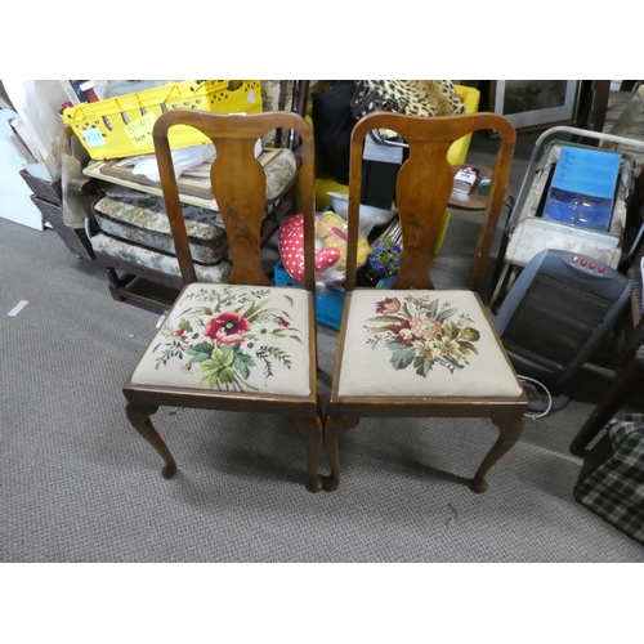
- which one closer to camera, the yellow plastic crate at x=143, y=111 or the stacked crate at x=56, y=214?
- the yellow plastic crate
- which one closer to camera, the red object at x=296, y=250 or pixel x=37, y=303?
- the red object at x=296, y=250
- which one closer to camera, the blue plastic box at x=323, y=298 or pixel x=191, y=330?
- pixel x=191, y=330
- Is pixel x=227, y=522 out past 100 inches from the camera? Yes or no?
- no
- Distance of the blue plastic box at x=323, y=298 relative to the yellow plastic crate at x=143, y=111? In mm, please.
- 739 millimetres
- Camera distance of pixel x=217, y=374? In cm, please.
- 125.9 centimetres
